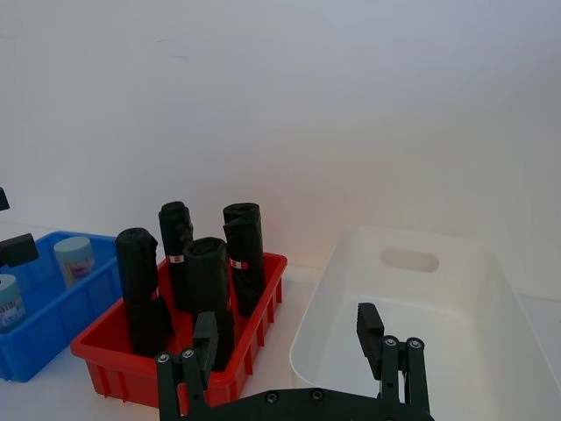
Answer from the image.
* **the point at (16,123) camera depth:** 67.8 cm
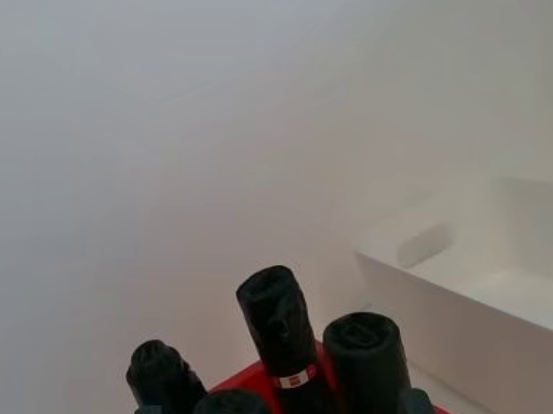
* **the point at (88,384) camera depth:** 50.4 cm
